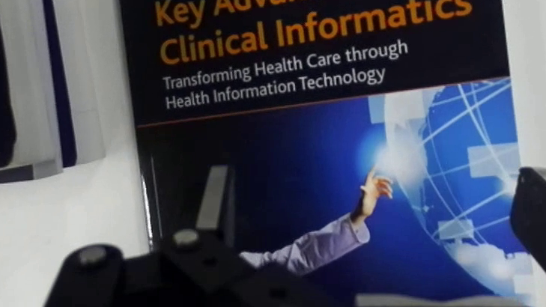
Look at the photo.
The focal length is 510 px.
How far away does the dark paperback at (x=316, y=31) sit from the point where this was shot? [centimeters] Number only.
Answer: 20
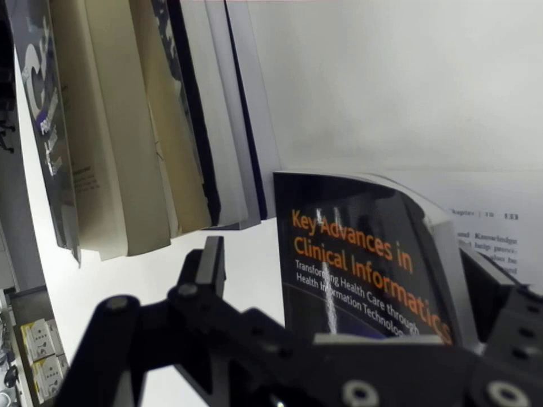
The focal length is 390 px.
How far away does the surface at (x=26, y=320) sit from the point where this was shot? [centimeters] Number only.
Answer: 203
